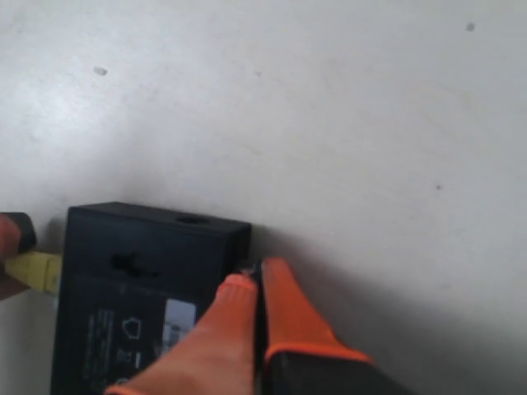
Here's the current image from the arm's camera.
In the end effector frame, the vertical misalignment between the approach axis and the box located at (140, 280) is 0.007 m up.
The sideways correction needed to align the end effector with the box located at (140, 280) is 0.033 m left.
